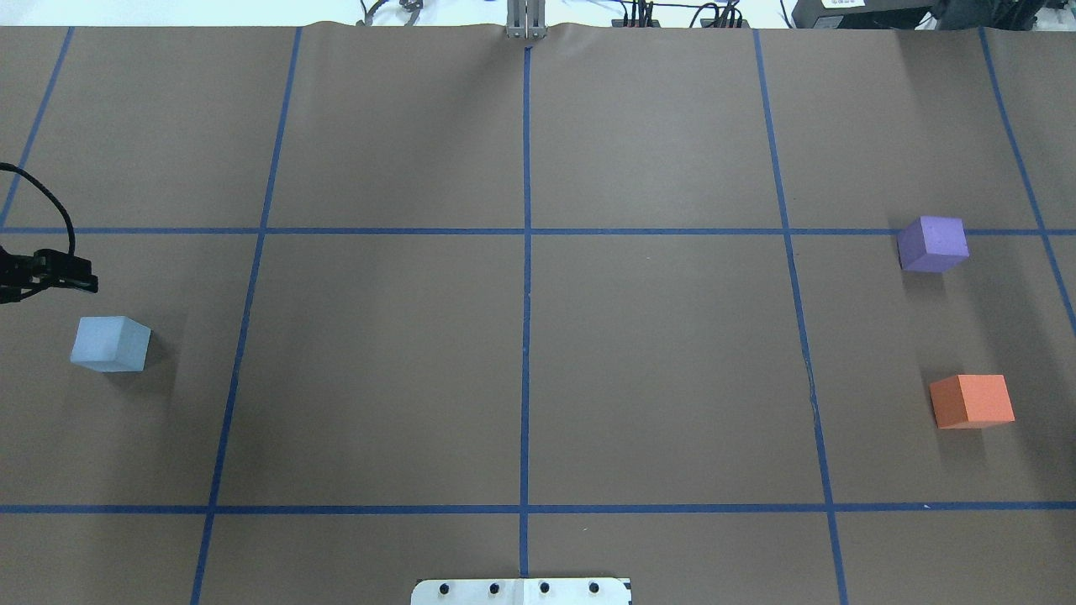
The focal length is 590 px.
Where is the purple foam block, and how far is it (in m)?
(925, 244), 0.838 m
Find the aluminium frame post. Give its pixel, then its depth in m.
(525, 19), 0.987 m
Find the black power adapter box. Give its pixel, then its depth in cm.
(808, 14), 114.2 cm
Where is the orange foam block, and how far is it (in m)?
(958, 402), 0.765 m
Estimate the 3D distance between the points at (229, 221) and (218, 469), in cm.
37.0
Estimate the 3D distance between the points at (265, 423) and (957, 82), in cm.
123.6
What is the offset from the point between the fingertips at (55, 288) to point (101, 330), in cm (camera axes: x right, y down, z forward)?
0.2, 5.4, 7.0
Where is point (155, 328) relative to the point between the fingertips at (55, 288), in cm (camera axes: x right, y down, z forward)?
3.3, 5.3, 13.1
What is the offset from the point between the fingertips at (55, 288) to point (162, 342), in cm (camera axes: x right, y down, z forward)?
4.8, 7.3, 12.4
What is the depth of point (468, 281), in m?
0.867
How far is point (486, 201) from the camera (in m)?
0.923
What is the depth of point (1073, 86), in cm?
102.3
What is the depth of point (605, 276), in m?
0.876
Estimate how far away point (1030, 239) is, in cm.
90.3
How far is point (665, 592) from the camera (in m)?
0.726
